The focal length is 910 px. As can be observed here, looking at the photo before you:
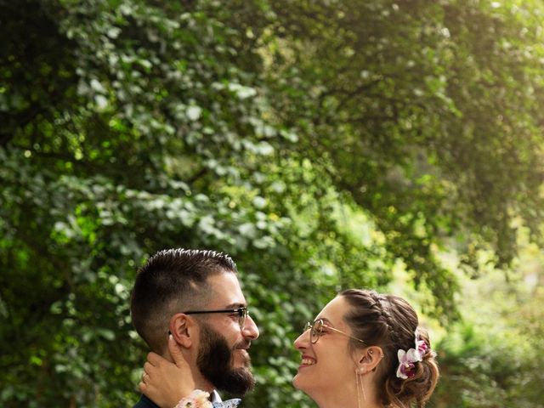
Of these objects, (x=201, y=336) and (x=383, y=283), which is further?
(x=383, y=283)

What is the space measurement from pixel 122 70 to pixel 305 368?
2.81 metres

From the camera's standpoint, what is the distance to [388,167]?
25.3 ft

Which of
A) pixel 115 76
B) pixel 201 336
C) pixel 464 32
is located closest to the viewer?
pixel 201 336

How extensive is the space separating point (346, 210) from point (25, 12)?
6.88 m

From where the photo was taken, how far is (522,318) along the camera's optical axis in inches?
420

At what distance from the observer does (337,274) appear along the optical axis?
7.68 meters

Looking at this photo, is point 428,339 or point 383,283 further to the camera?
point 383,283

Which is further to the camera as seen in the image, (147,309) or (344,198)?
(344,198)

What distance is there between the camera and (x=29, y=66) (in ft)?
19.1

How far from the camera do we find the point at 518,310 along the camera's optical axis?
1184 cm

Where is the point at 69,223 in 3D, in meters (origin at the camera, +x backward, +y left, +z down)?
(-5.15, 1.15, 0.11)

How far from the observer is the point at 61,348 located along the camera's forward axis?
6.50 meters

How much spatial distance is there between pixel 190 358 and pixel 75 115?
143 inches

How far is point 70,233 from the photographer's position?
508 cm

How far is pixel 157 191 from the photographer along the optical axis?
5574mm

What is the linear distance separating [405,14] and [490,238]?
192 cm

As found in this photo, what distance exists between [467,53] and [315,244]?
1974 mm

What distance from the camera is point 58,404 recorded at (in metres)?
6.06

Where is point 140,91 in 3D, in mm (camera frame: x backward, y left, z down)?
(-5418, 783, -671)

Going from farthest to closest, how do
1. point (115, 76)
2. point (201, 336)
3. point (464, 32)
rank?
point (464, 32) → point (115, 76) → point (201, 336)

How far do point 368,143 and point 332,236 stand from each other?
1.03 meters

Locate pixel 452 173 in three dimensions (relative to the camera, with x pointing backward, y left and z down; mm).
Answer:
(-7418, -1474, -246)
